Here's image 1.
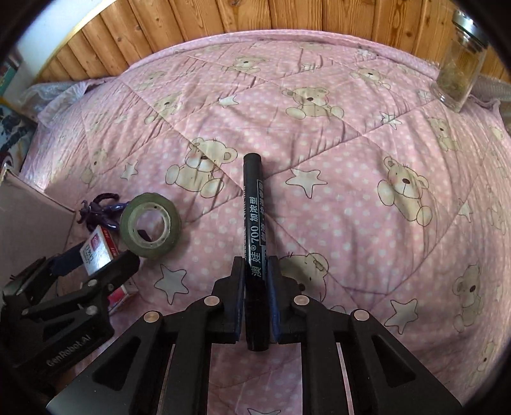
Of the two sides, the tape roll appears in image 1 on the left.
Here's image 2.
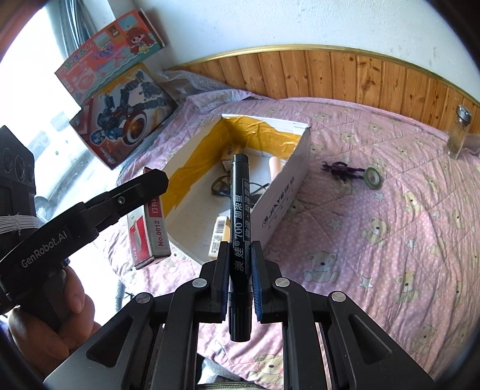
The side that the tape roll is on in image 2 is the right.
